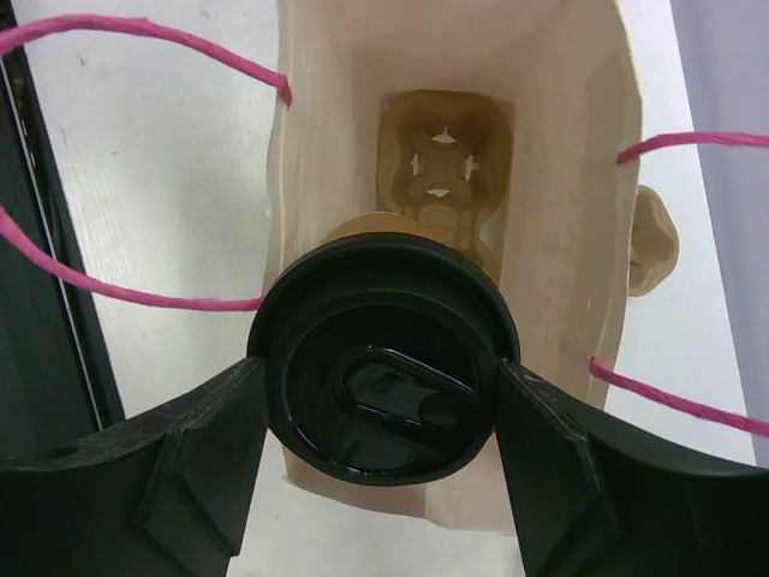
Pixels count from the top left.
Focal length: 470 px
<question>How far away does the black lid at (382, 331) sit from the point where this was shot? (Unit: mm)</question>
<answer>134</answer>
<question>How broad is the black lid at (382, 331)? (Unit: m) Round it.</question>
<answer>0.07</answer>
